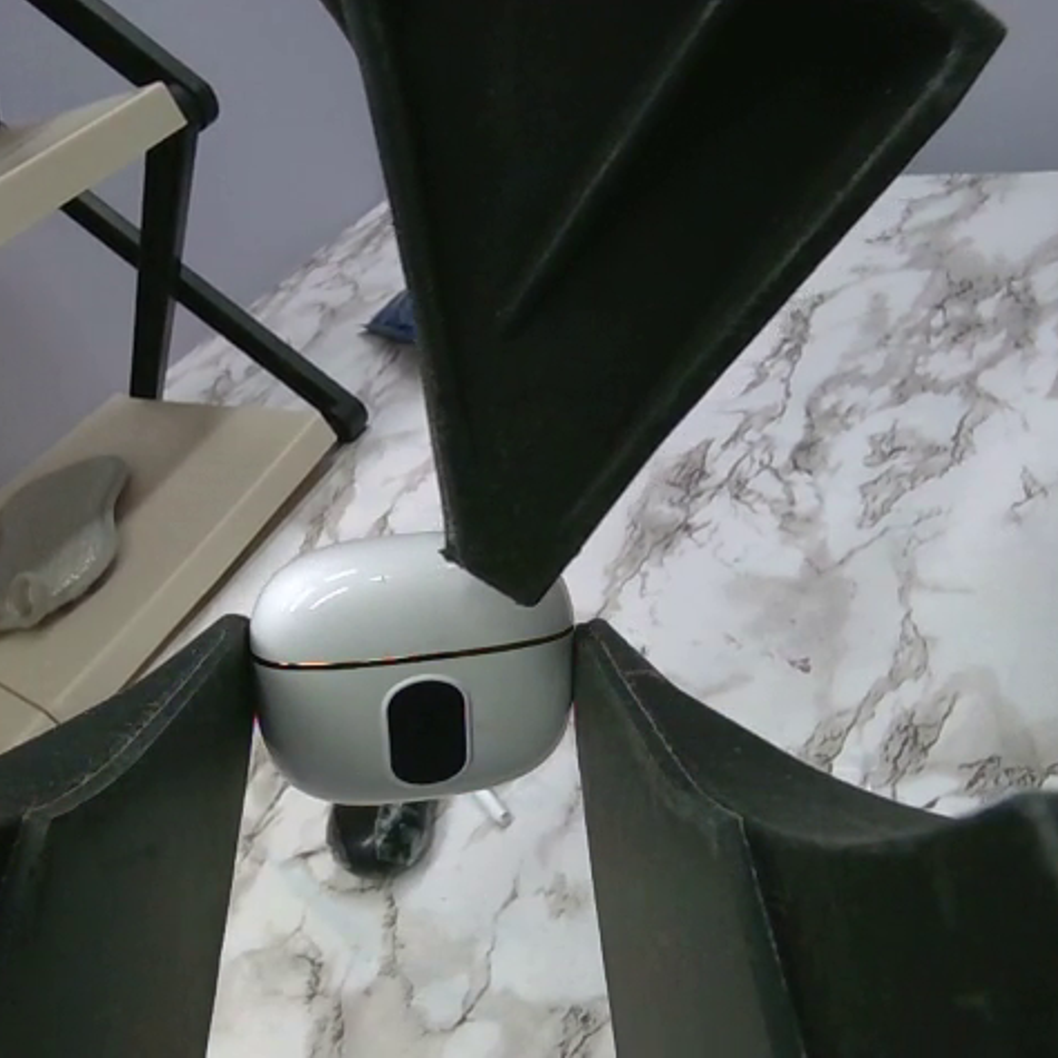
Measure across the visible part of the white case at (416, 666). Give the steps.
Real size ≈ 4.3 cm
Opposite edges: (400, 537), (433, 800)
Size in the image = √((433 − 400)² + (800 − 537)²) = 265 px
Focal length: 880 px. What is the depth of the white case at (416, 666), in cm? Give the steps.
Distance = focal length × real size / size in the image = 880 × 4.3 / 265 = 14.3 cm
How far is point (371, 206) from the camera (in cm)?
89.7
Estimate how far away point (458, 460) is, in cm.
10.9
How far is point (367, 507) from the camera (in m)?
0.514
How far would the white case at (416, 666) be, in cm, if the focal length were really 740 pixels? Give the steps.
Distance = focal length × real size / size in the image = 740 × 4.3 / 265 = 12.0 cm
